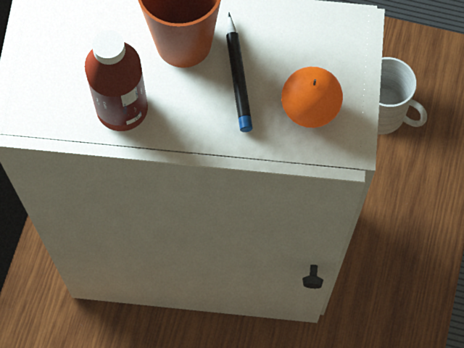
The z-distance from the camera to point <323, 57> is 1.139 m.
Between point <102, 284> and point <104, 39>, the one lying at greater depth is point <102, 284>.
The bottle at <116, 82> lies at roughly 1.009 m from the camera.
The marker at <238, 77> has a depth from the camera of 1.114 m.
